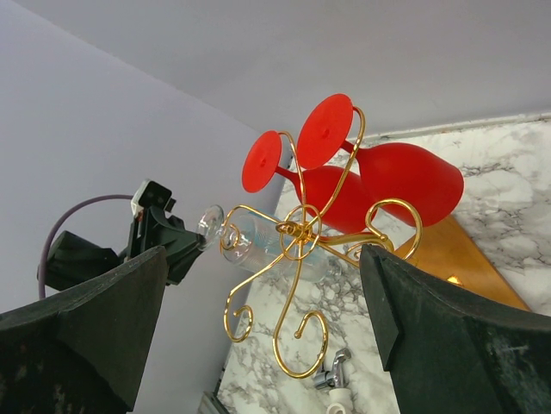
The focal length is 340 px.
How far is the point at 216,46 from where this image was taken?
621mm

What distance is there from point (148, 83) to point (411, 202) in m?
0.713

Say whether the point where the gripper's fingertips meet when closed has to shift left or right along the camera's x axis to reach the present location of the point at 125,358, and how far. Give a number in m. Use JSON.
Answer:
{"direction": "left", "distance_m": 0.043}

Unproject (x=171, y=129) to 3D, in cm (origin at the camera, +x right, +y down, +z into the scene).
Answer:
(-26.7, -20.0, 84.6)

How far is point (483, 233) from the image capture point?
503 mm

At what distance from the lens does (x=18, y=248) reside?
688mm

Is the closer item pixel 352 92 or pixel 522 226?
pixel 522 226

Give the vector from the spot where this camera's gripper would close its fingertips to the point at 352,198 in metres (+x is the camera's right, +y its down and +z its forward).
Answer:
(0.098, -0.033, 0.269)

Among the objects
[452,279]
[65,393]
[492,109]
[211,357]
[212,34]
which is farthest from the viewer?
[211,357]

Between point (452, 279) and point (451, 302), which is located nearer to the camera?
point (451, 302)

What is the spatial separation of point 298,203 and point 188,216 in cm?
29.1

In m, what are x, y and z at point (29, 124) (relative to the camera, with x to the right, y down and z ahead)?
(-0.512, -0.174, 0.686)

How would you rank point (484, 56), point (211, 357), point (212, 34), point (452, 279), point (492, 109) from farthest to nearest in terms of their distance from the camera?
point (211, 357)
point (212, 34)
point (492, 109)
point (452, 279)
point (484, 56)

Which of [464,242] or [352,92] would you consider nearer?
[464,242]

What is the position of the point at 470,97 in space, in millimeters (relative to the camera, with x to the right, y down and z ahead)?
(308, -178, 534)

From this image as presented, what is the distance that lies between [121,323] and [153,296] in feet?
0.087

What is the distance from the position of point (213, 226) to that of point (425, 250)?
353 millimetres

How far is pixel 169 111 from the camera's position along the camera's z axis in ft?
2.758

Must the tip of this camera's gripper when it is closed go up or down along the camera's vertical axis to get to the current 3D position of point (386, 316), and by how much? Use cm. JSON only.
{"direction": "down", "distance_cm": 1.7}

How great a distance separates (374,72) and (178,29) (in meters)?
0.358

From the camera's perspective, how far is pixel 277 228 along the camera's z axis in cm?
33.2

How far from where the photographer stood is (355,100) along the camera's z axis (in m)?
0.654

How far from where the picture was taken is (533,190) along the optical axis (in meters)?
0.470

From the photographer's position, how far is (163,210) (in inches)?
18.85

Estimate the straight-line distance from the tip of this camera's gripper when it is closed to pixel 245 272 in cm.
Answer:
85.6

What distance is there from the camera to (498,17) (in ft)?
1.261

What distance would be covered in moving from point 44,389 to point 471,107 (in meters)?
0.643
